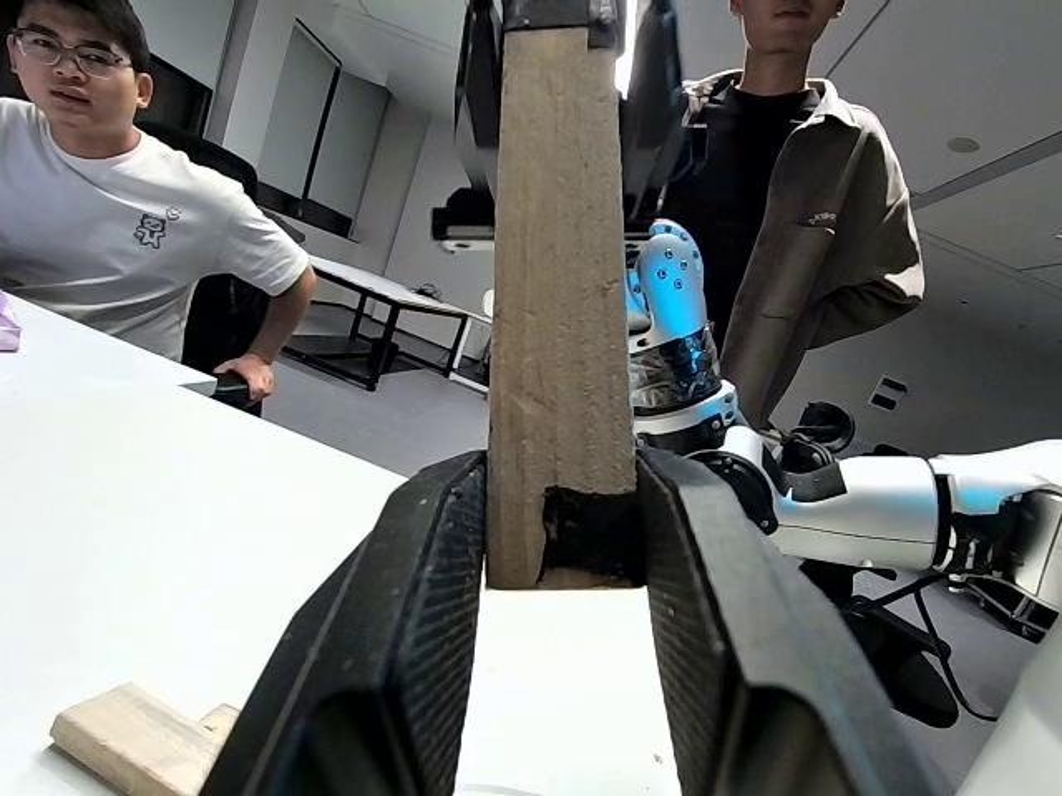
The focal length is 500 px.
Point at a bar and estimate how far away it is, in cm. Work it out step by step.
Pixel: (563, 317)
Edge pixels: (496, 295), (623, 295)
Size in the image = 623 - 496 = 127 px
True size ~ 2.5 cm
Depth = focal length * true size / size in the image = 500 * 2.5 / 127 = 9.8 cm
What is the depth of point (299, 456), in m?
0.627
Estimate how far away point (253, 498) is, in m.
0.506
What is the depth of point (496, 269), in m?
0.102
